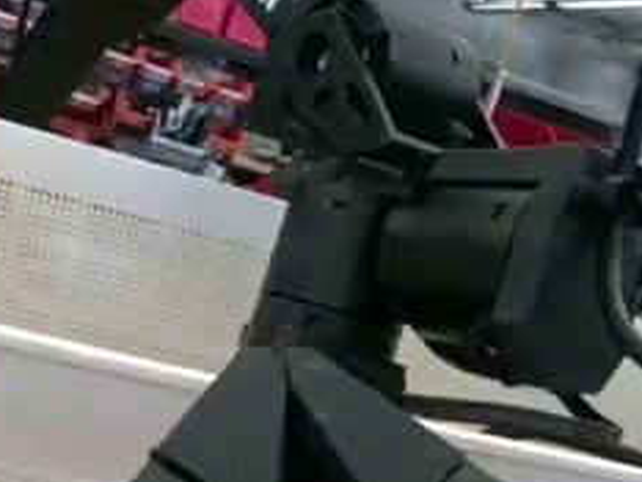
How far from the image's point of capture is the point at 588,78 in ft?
18.60

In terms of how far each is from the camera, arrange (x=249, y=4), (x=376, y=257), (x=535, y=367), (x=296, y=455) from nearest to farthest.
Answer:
(x=296, y=455) < (x=535, y=367) < (x=376, y=257) < (x=249, y=4)

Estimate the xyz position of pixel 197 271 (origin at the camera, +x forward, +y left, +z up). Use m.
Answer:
(0.445, 0.063, -0.015)

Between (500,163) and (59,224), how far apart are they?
0.21 m

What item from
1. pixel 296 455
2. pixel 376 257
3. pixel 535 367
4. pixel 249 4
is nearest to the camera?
pixel 296 455

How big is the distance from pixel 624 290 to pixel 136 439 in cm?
19.6

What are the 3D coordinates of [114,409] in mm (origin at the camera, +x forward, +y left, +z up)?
(143, 34, -28)

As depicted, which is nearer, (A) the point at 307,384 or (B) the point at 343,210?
(A) the point at 307,384

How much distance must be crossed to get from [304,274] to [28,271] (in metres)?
0.15

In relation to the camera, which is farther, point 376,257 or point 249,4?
point 249,4

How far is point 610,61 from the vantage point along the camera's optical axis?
18.566 ft

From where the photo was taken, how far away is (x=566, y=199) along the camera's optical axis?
28.4 centimetres

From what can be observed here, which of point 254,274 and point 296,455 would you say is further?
point 254,274

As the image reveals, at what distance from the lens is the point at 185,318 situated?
44.5cm

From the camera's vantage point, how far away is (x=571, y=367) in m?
0.29

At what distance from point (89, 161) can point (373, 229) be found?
0.511ft

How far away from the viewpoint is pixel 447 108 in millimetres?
349

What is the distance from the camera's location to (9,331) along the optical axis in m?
0.13

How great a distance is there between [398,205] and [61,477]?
0.20m

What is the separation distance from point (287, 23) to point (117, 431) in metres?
0.25

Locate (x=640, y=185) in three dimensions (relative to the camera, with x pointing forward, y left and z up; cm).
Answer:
(28.8, -9.6, 1.7)

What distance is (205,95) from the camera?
2323mm

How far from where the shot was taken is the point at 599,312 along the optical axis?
0.29 meters
